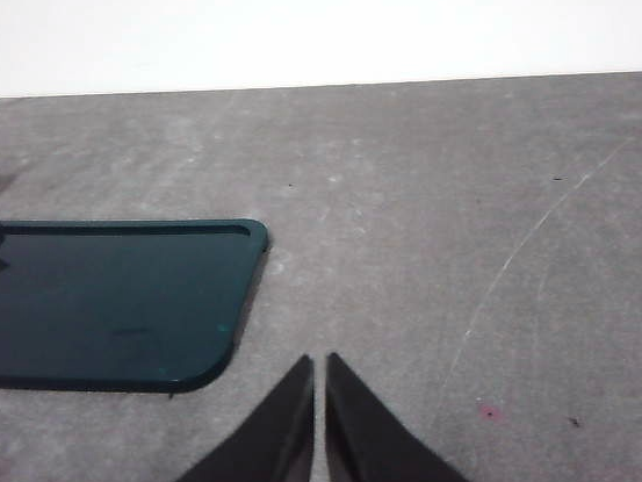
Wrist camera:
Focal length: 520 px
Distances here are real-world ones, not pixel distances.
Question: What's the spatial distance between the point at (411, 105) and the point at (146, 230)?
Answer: 345 mm

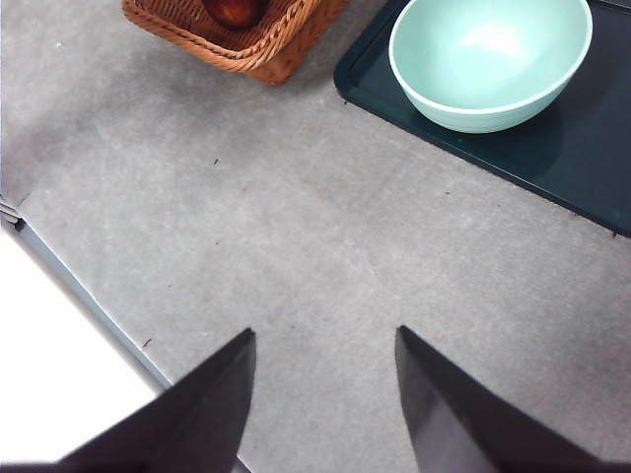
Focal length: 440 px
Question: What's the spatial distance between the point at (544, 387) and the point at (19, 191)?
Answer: 488 mm

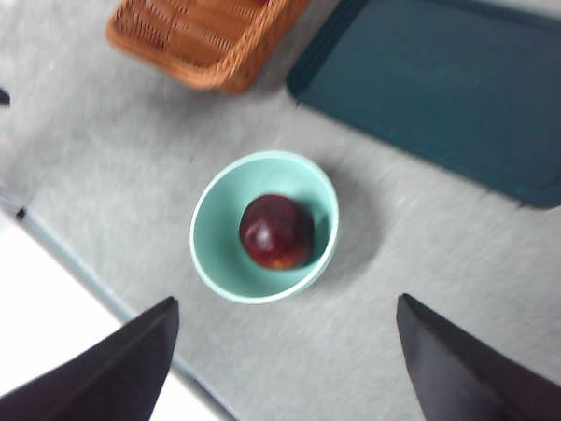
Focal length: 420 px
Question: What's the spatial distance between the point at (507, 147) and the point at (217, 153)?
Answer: 260 mm

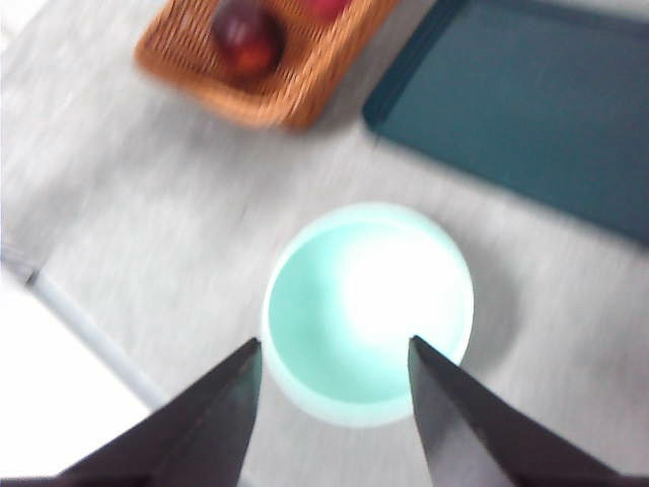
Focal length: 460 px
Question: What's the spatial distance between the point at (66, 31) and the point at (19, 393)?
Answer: 437 mm

